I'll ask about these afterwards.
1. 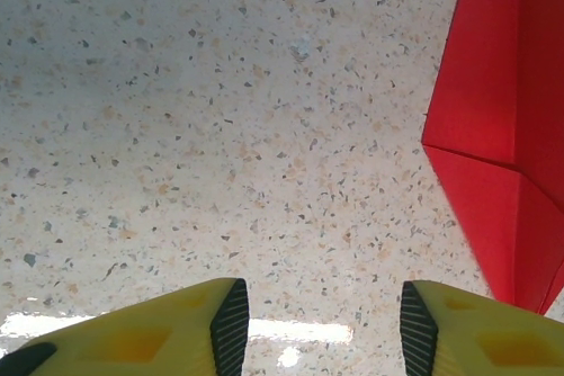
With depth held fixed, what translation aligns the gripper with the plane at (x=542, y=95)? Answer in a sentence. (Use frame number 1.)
Go 3.8 in to the right and 0.1 in up.

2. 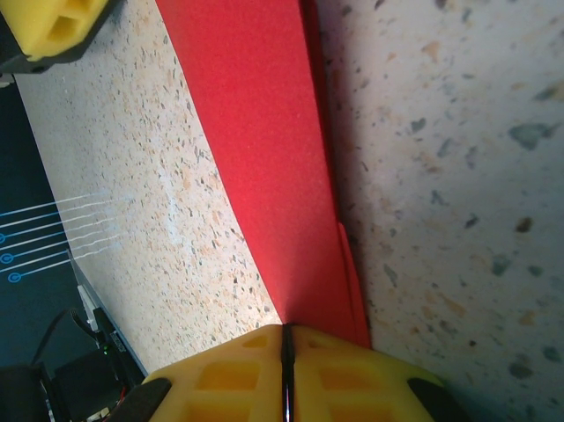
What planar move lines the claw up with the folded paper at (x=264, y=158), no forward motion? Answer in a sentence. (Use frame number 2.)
You'd go 0.2 in to the left and 1.9 in up.

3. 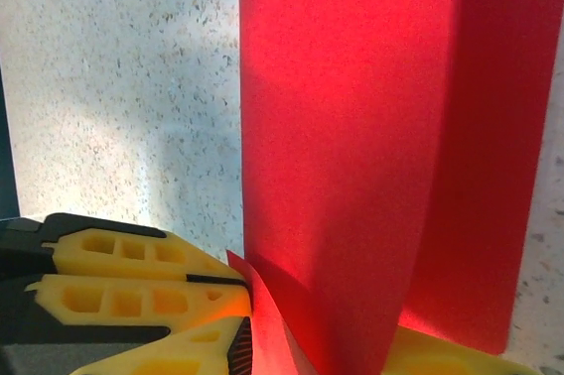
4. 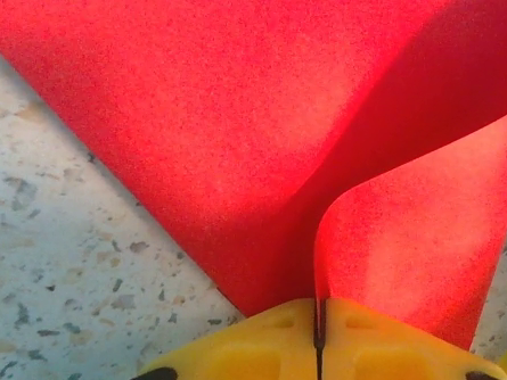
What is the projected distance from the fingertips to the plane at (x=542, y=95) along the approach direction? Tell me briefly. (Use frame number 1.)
Something like 4.6 in.

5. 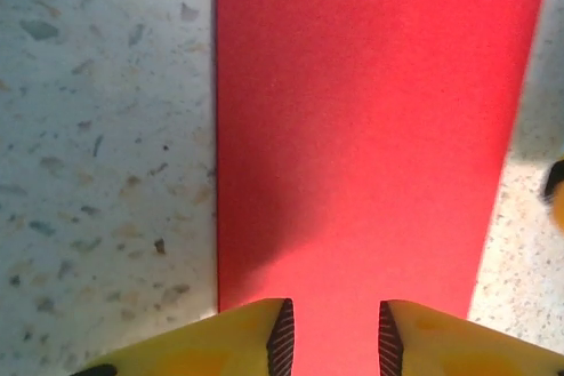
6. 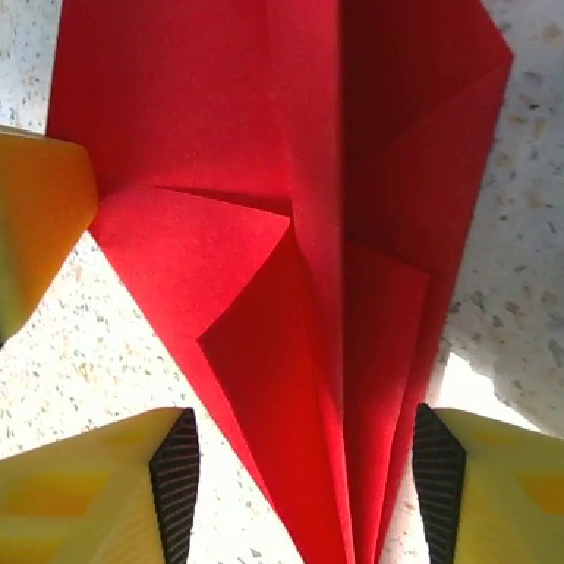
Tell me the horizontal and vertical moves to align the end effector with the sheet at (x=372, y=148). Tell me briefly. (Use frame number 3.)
0.6 in to the right and 1.7 in up.

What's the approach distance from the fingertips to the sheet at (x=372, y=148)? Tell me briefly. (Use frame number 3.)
Close to 0.4 in.

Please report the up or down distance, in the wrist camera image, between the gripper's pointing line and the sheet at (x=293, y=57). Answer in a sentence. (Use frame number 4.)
Nudge it 2.0 in up.

